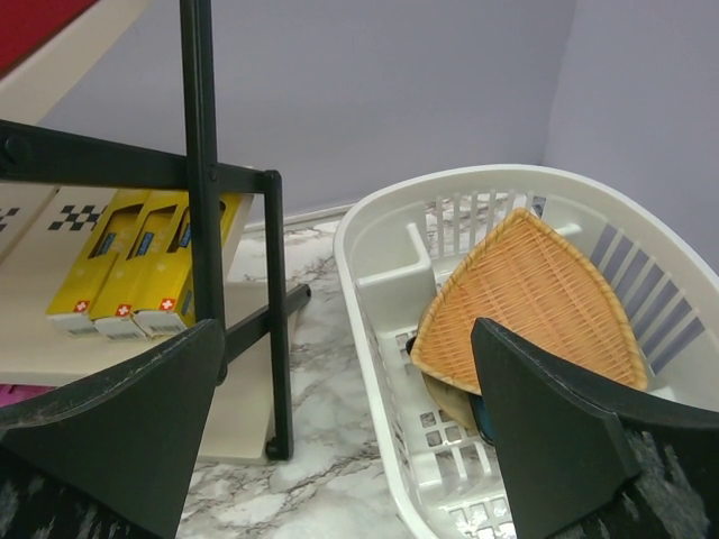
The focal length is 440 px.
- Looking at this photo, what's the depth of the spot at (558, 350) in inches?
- 18.7 inches.
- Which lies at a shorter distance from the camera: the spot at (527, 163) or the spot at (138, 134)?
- The spot at (138, 134).
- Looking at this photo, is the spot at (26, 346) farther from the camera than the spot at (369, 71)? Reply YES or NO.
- NO.
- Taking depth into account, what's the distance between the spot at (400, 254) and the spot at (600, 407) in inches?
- 19.0 inches.
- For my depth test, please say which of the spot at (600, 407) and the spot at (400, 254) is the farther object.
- The spot at (400, 254).
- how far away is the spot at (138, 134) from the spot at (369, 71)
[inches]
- 13.0 inches.
